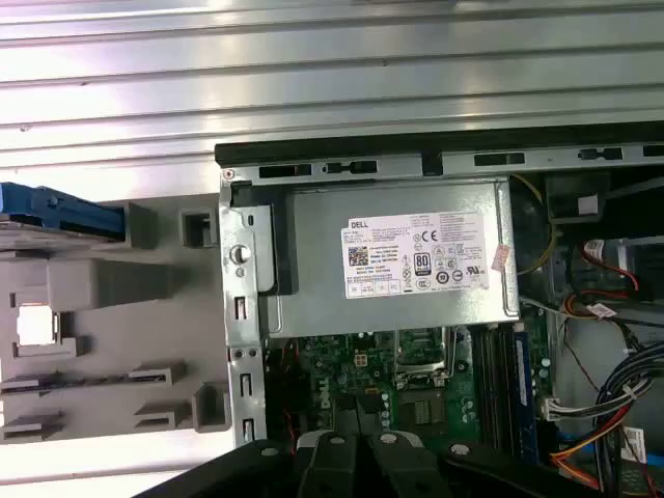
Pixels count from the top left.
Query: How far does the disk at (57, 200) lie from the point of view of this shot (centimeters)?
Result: 25.0 centimeters
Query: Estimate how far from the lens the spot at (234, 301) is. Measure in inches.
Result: 8.0 inches
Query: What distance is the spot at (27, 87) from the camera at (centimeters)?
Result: 37.8 centimeters
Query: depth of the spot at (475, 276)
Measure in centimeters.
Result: 22.1 centimeters
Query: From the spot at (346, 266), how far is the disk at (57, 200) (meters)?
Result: 0.182 meters
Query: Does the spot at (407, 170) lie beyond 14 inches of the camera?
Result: no
